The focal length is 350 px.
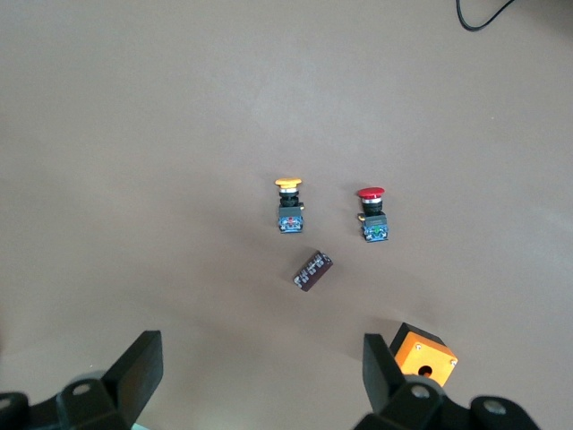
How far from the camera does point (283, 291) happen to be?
1.848 feet

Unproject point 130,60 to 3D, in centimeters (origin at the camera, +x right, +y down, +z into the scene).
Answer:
(-23.3, -22.9, 50.5)

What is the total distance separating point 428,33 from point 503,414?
53.3cm

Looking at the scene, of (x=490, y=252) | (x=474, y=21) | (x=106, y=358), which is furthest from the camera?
(x=106, y=358)

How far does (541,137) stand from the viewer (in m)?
0.518

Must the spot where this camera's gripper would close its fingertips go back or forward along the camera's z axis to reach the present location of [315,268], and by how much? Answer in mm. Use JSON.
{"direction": "forward", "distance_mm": 365}

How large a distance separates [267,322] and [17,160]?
46.6cm

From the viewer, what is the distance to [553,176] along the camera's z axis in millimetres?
528

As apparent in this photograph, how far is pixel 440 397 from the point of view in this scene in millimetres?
103

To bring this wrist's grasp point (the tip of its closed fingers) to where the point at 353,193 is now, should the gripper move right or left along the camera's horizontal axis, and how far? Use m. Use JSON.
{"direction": "right", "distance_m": 0.110}

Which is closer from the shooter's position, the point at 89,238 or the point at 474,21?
the point at 474,21

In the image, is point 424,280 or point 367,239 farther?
point 424,280

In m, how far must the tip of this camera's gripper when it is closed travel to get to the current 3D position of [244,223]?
0.389

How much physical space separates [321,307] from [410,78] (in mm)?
379

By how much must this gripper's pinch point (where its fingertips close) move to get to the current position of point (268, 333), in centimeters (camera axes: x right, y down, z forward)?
(-2.3, 13.5, 41.1)

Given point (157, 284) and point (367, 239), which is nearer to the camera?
point (367, 239)

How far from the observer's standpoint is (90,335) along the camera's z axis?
22.77 inches

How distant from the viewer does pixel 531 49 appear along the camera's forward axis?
498mm

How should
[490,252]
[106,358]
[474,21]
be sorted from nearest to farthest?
[474,21], [490,252], [106,358]

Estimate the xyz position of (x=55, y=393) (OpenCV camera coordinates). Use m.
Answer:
(-0.406, 0.308, 0.596)

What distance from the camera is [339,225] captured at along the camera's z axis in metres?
0.545

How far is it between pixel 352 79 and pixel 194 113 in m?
0.239

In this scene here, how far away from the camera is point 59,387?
1.950 ft

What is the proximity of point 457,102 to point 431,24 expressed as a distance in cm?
11.7

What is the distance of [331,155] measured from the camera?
52.6 centimetres

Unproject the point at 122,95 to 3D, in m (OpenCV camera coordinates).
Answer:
(-0.249, -0.181, 0.513)

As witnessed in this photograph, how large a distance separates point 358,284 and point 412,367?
14.5 cm
